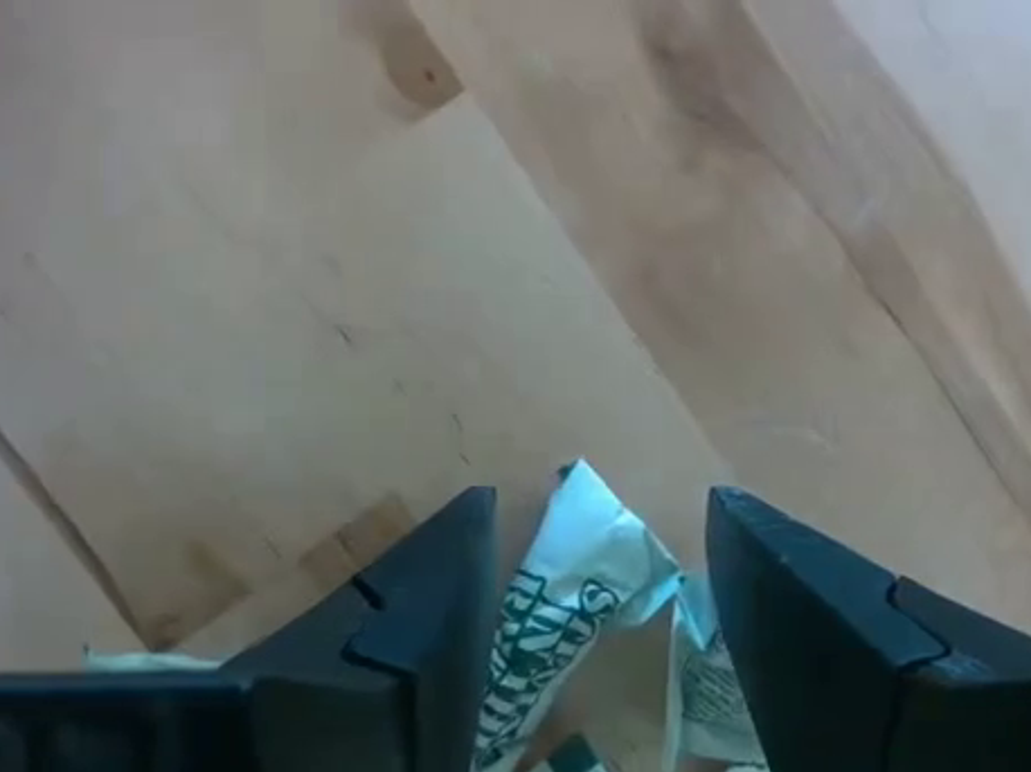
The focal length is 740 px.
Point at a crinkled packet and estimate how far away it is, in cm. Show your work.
Position in the image: (712, 732)
Edges: (696, 577), (714, 756)
Apparent size = √((714 − 696)² + (756 − 577)²) = 180 px
True size ≈ 2.9 cm
Depth = focal length × true size / apparent size = 740 × 2.9 / 180 = 11.9 cm
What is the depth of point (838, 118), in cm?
11.7
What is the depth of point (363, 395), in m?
0.111
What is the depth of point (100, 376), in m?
0.107
